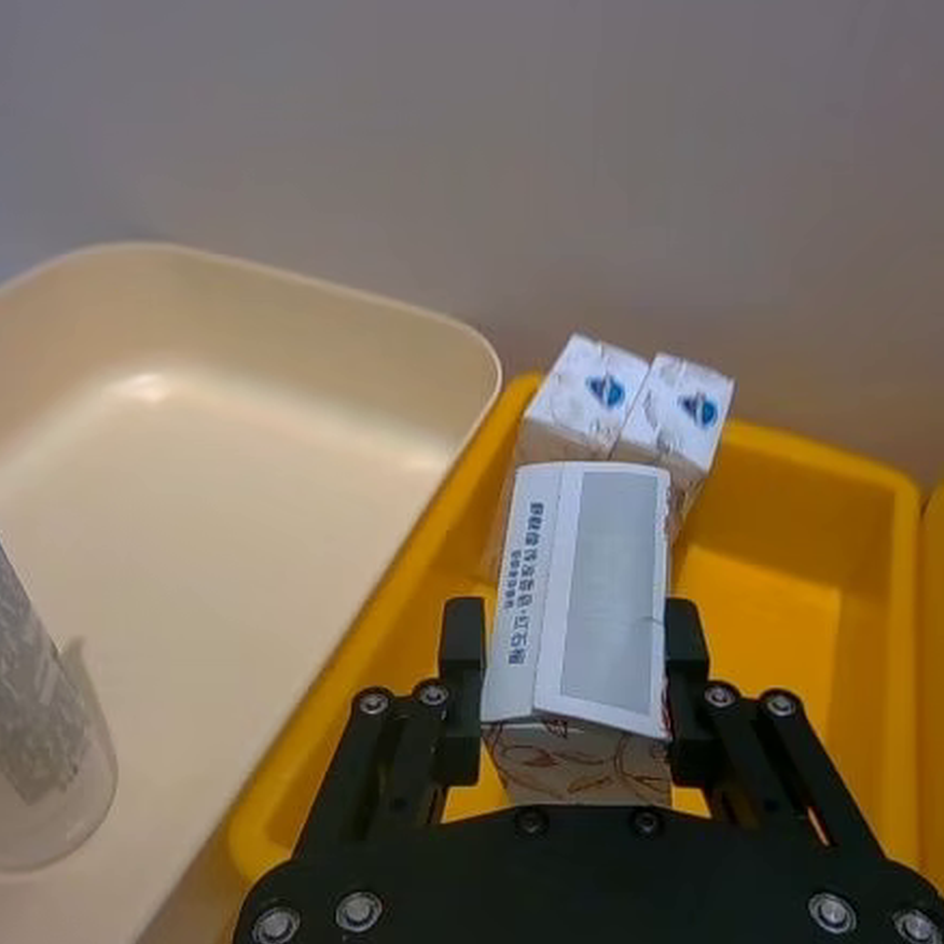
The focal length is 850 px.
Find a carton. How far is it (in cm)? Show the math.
Pixel: (574, 729)
Edges: (494, 634), (662, 634)
Span in pixels = 662 − 494 = 168 px
Physical span ≈ 3.1 cm
Distance = focal length × physical span ÷ span in pixels = 850 × 3.1 ÷ 168 = 15.7 cm
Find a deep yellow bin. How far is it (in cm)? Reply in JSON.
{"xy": [796, 559], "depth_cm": 39.0}
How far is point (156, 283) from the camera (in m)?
0.445
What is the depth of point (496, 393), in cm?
36.4
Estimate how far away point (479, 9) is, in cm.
31.4
